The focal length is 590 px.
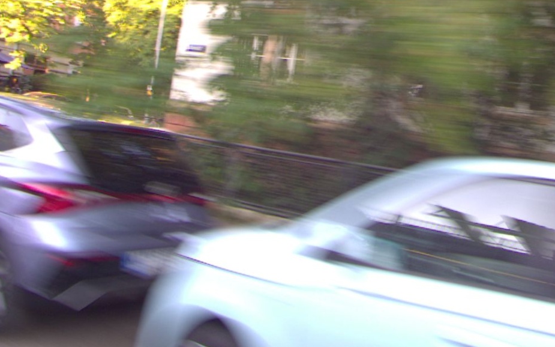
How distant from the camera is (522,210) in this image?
2.20 meters

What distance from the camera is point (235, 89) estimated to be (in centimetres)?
314

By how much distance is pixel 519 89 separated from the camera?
9.05m

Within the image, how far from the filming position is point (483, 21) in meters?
2.65

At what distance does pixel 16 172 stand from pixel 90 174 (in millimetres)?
453

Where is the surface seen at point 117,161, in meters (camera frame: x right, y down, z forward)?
(-1.00, -0.08, 3.90)

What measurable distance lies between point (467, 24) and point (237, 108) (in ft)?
4.06

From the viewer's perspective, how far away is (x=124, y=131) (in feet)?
14.5

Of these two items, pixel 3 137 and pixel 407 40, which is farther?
pixel 3 137

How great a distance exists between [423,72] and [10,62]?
121 ft

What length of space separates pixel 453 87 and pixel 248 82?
109cm

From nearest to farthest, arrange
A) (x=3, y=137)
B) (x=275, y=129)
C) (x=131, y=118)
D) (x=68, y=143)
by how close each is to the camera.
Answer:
(x=275, y=129) < (x=131, y=118) < (x=68, y=143) < (x=3, y=137)

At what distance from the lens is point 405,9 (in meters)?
2.70

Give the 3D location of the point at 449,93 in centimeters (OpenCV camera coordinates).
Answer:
(88, -39, 292)

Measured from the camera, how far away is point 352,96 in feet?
10.1

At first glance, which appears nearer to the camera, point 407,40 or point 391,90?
point 407,40

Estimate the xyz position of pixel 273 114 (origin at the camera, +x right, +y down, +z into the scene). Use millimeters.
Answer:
(-18, -296, 3064)

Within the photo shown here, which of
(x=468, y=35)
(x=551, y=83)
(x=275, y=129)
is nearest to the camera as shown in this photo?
(x=468, y=35)

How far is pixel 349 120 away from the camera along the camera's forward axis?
304 cm

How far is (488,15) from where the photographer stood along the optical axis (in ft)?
8.76

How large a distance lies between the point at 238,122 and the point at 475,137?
5.01m

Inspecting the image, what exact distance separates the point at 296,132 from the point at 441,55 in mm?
878
